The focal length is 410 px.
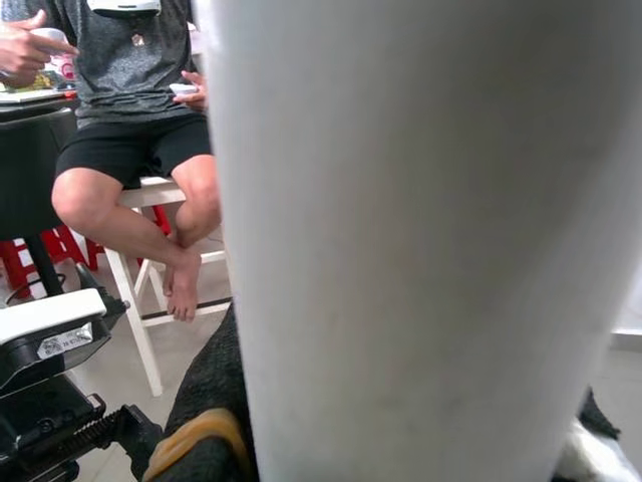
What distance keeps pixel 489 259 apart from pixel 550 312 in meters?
0.012

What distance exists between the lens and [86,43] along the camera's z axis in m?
0.923

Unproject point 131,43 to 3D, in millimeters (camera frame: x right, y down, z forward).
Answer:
(-446, -448, 947)

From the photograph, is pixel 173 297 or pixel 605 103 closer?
pixel 605 103

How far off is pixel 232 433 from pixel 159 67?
107.3 cm

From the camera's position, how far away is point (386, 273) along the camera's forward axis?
0.169 feet

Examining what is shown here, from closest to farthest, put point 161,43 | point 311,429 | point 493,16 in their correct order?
point 493,16, point 311,429, point 161,43

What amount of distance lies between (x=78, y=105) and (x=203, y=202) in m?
0.400

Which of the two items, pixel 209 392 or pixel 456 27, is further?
pixel 209 392

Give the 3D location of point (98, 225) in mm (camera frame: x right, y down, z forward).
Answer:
(-496, -21, 897)

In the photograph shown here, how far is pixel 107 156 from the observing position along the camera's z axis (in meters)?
0.939

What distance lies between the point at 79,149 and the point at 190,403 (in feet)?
3.438

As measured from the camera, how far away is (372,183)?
0.049 meters

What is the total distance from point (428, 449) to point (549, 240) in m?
0.035

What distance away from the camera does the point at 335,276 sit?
0.053m

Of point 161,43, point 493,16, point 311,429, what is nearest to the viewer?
point 493,16

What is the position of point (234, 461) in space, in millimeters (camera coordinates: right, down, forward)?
(-14, 35, 62)

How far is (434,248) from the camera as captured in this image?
0.050 metres

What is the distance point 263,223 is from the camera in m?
0.056

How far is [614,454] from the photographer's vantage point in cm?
6.2

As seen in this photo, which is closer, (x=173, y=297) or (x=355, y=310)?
(x=355, y=310)

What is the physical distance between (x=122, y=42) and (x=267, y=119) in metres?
1.091

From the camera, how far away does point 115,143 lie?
96.1cm
